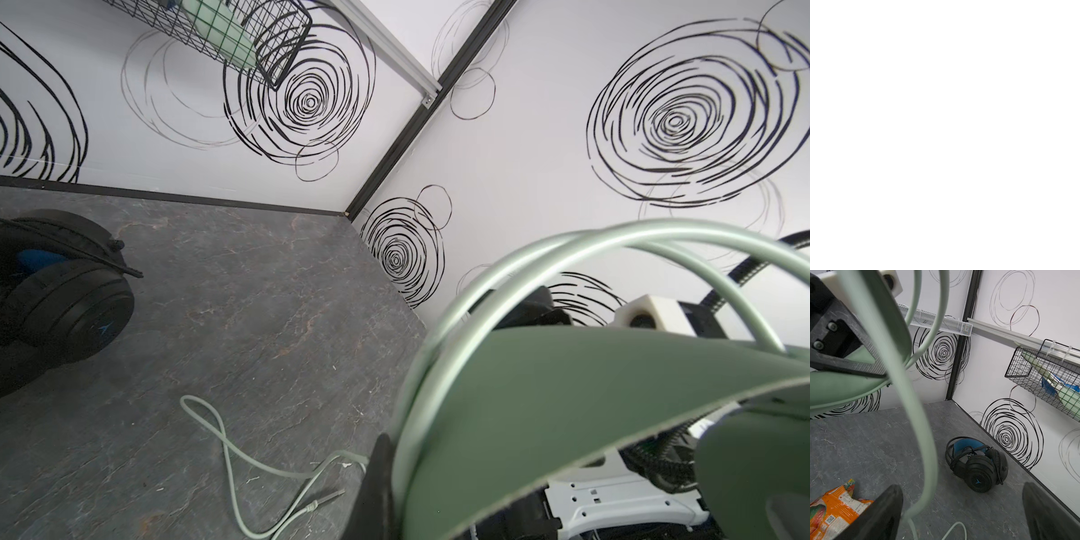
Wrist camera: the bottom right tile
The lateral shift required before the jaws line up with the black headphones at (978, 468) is 0.051 meters right.
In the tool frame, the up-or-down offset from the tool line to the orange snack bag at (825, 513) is 0.218 meters down.
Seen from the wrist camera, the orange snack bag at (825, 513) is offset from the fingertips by 0.259 meters left.
